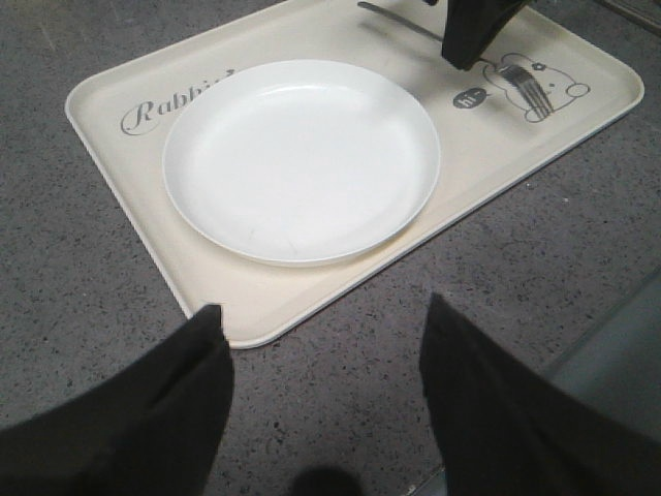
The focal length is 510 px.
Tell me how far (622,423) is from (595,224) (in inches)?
4.86

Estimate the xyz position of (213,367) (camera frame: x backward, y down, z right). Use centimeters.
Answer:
(-10.0, 2.8, -2.3)

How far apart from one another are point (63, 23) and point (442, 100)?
0.347m

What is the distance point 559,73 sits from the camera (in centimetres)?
40.6

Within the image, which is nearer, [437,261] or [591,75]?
[437,261]

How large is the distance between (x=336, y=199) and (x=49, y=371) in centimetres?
19.0

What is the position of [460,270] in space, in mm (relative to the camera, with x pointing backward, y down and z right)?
(-305, 27, 78)

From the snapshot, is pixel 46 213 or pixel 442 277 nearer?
pixel 442 277

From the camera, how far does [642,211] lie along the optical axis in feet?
1.077

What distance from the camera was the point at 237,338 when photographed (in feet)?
0.916

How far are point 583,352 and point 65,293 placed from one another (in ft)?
0.962

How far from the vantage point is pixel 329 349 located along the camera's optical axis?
0.277m

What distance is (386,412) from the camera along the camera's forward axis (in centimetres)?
25.7

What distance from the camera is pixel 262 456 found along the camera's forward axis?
24.6 cm

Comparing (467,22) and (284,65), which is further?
(284,65)

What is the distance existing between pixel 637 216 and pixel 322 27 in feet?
0.954

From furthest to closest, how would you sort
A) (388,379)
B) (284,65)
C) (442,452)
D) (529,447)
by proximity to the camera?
(284,65), (388,379), (442,452), (529,447)

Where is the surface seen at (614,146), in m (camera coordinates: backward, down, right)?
(-0.362, -0.056, 0.200)

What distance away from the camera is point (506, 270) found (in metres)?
0.305

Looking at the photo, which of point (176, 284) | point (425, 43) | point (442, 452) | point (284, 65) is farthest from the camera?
point (425, 43)

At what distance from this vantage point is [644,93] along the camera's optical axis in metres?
0.393

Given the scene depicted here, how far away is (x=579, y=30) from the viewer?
44.0 cm

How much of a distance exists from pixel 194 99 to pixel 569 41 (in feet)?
1.009
